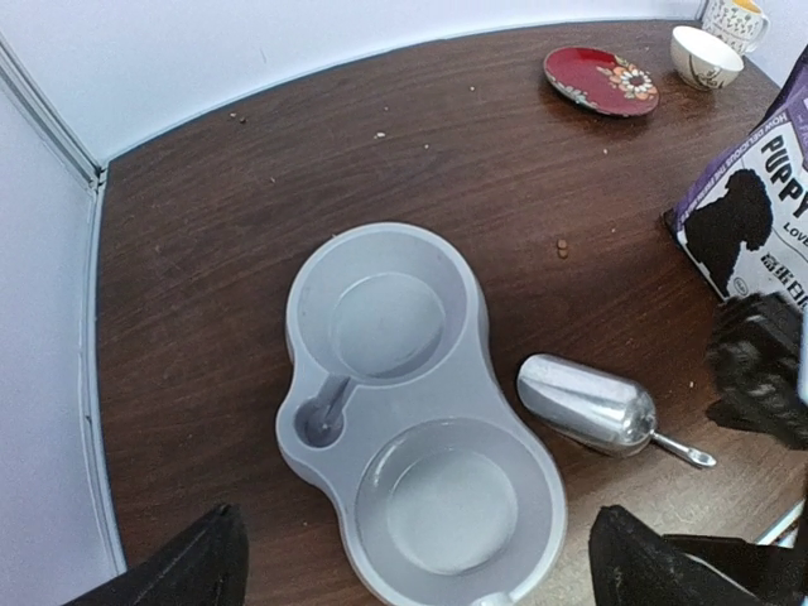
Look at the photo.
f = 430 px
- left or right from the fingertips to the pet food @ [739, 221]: right
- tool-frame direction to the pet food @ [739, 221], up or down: up
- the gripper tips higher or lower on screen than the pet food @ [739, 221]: lower
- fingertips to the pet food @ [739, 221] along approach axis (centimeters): 20.4
